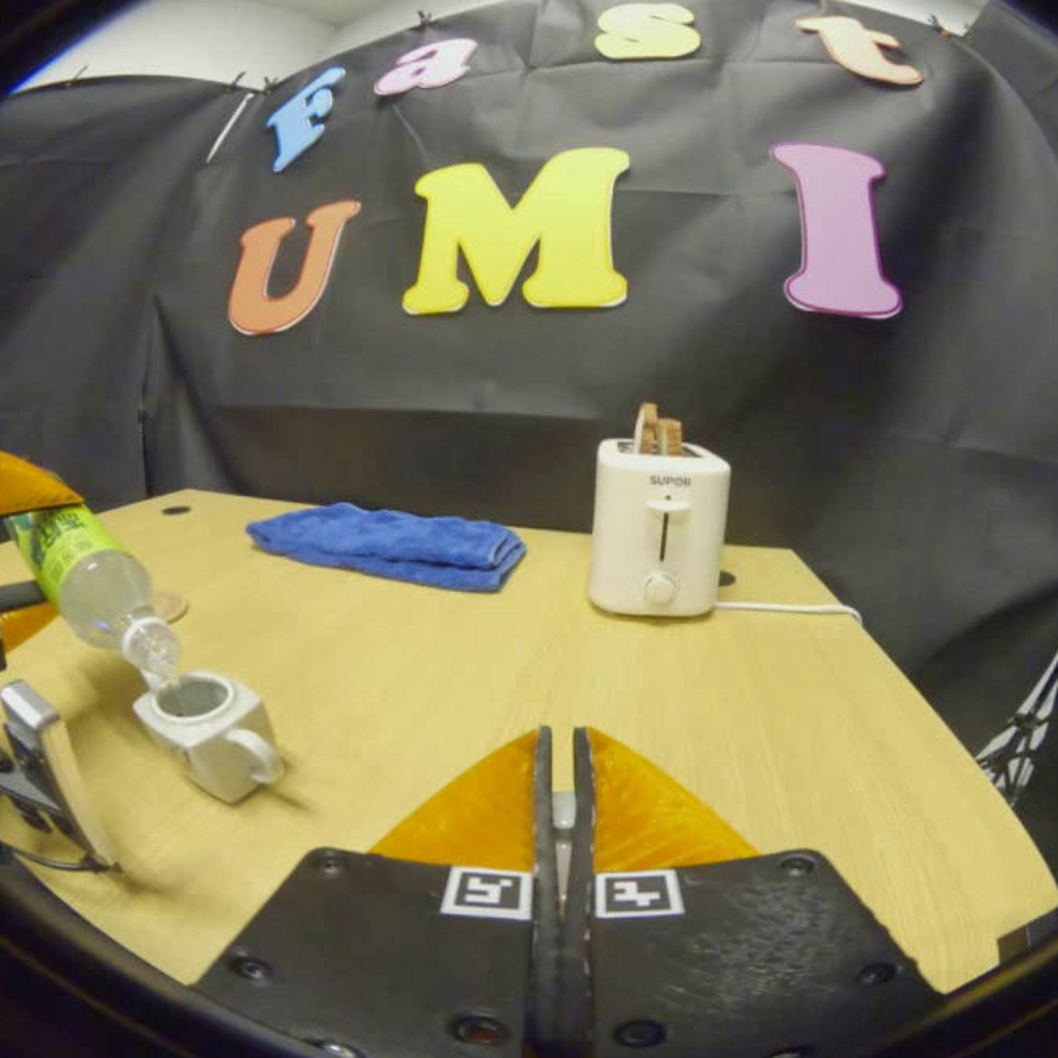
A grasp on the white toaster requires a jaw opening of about 12 cm.
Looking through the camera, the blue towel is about 57 cm away.
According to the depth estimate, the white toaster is 45 cm from the camera.
